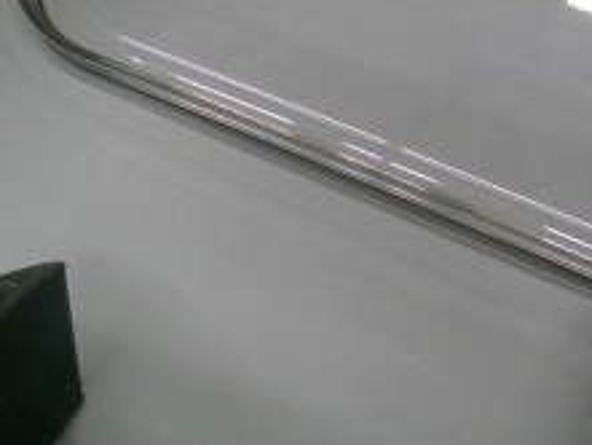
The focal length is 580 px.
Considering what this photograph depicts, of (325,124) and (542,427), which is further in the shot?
(325,124)

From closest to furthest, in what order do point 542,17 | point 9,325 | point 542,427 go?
point 9,325 < point 542,427 < point 542,17

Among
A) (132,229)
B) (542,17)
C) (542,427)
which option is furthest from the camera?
(542,17)

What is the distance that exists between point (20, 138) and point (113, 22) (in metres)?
0.05

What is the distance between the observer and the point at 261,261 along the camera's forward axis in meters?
0.15

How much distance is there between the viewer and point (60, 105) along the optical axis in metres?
0.17

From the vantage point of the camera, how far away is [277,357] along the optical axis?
137 mm

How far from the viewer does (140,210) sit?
15.6 centimetres

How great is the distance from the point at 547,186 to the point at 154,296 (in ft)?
0.35

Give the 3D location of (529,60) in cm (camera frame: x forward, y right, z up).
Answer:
(17.0, 6.8, 4.7)

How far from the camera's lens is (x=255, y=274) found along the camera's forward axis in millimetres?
146

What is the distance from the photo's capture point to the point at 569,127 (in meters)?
0.16

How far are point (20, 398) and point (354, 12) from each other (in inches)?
5.68

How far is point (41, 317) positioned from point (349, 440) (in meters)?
0.07

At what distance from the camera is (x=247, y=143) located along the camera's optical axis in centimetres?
16.3

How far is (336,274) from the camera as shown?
0.14 m

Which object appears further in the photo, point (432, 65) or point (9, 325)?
point (432, 65)

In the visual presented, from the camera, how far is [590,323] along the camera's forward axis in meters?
0.14

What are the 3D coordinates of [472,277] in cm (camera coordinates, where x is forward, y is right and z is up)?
(14.3, 4.4, -1.4)

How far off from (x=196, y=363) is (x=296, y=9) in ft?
0.37

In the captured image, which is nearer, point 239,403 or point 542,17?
point 239,403

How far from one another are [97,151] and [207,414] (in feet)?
0.26

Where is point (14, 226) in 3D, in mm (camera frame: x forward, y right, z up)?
(155, -74, -1)
